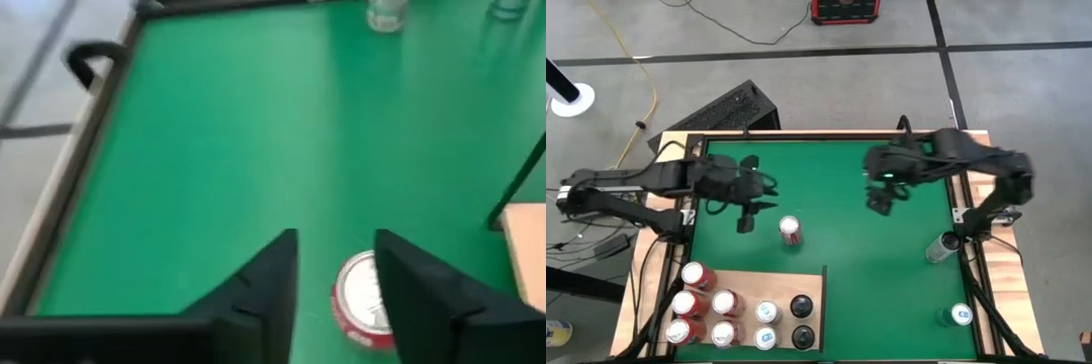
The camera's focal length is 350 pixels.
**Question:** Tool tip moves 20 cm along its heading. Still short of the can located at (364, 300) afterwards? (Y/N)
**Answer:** N

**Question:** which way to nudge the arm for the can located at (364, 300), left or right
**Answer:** Right

